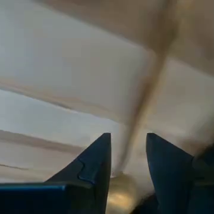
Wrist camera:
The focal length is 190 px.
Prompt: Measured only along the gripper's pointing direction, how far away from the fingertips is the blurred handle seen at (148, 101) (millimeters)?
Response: 21 mm

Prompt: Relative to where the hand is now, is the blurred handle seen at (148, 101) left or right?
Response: right

